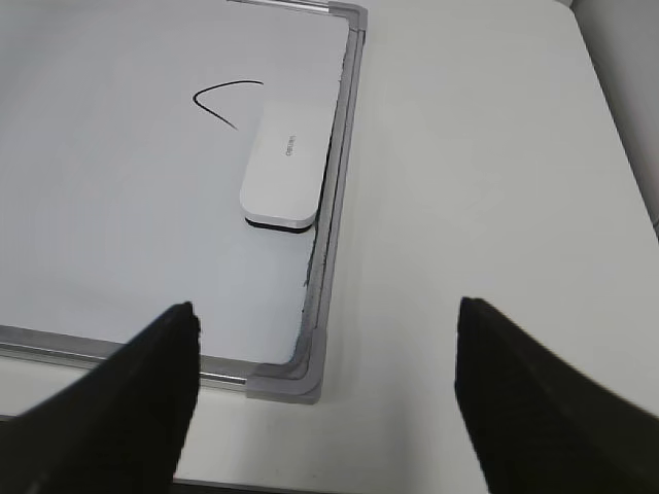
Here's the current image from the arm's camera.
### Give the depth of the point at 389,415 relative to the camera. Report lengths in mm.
322

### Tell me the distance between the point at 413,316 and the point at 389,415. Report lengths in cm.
7.3

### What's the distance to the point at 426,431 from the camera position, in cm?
31.8

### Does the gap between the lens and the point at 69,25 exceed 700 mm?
No.

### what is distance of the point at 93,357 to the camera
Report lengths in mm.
323

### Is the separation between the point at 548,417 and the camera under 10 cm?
Yes.

